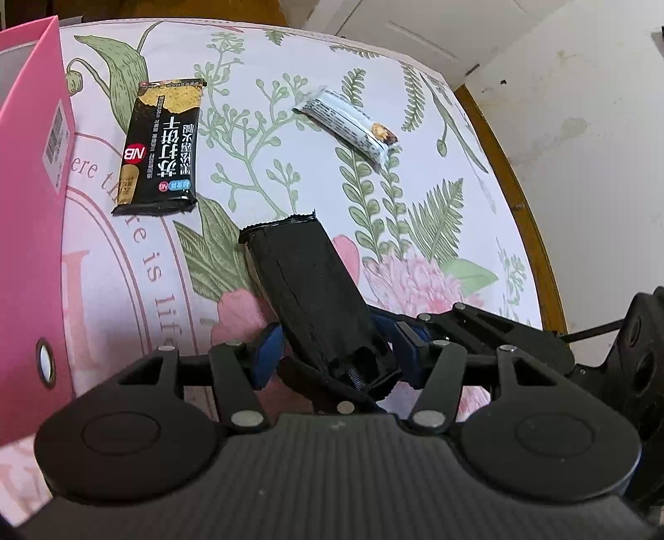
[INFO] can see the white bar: 1
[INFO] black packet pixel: (x=307, y=291)
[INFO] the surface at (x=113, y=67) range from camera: 18.6 cm
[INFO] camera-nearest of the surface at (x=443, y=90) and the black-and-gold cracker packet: The black-and-gold cracker packet
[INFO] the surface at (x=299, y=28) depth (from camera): 101.5 cm
